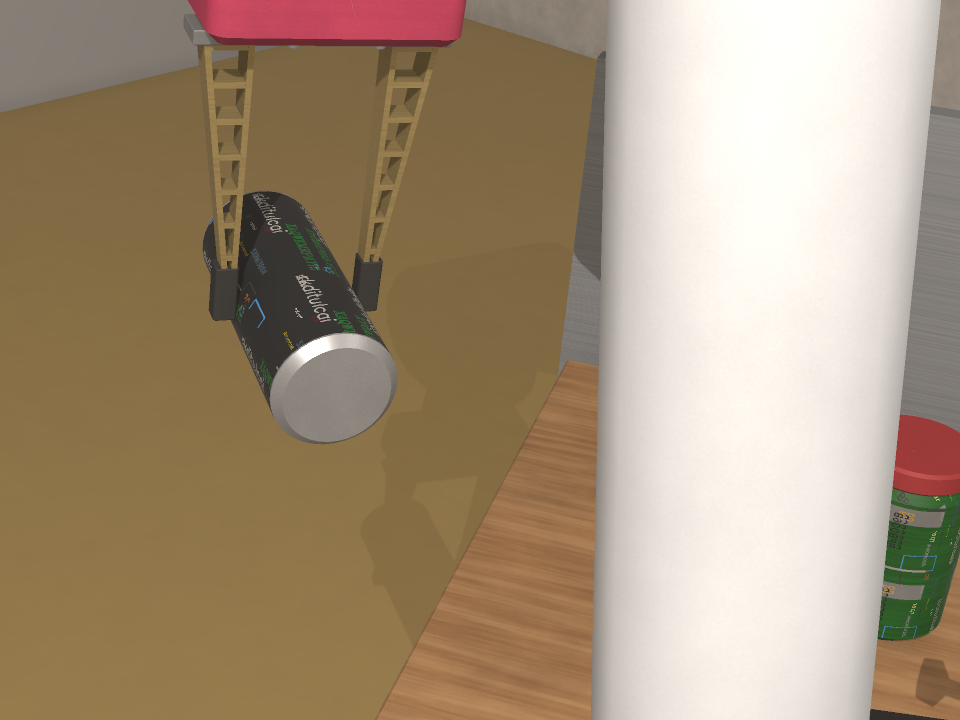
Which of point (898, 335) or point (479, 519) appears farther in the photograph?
point (479, 519)

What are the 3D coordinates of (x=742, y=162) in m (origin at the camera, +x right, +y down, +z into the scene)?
(0.061, -0.046, 0.348)

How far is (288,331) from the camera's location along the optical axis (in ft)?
1.945

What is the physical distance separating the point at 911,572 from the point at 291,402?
1.577 feet

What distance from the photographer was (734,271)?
358 millimetres

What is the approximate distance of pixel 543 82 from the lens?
159.59 inches

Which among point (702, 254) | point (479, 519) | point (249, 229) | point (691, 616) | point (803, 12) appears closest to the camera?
point (803, 12)

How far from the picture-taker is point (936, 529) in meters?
0.898

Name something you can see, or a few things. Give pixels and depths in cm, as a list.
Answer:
- can [304, 325]: 59.1 cm

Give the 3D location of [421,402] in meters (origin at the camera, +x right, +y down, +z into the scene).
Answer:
(-0.097, 0.071, 2.488)

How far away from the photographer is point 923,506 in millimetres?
890

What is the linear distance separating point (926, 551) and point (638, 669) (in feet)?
1.788

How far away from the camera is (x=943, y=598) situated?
36.95 inches

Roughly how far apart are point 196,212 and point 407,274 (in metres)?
0.499

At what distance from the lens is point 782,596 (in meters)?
0.387

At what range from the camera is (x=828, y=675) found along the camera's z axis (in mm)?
401

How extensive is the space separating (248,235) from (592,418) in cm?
54.9

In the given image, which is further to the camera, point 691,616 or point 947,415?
point 947,415
